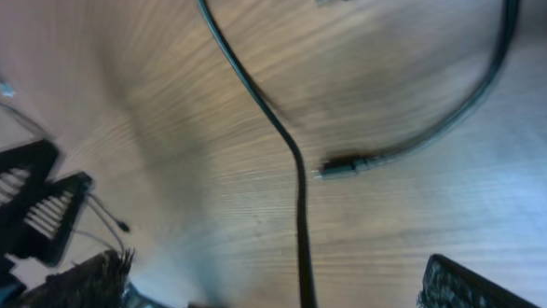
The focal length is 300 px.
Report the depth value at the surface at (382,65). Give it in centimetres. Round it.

14 centimetres

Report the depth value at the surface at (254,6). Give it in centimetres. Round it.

17 centimetres

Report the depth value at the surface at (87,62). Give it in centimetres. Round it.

34 centimetres

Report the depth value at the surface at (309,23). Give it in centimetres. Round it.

16 centimetres

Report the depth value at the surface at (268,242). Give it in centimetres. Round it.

29 centimetres

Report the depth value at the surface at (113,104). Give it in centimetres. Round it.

35 centimetres

